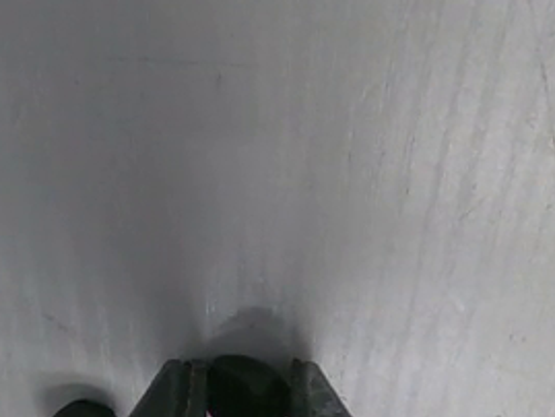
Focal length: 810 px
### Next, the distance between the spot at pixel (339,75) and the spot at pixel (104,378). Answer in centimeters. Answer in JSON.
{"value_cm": 7}

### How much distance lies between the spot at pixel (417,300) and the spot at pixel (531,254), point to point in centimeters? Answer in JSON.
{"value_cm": 2}

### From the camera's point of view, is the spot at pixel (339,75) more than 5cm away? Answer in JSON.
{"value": true}

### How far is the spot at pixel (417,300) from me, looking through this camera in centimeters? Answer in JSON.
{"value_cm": 14}

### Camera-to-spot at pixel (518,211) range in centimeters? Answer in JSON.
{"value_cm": 13}

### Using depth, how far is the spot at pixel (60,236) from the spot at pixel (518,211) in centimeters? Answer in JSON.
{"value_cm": 7}

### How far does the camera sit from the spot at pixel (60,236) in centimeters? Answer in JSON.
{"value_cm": 13}

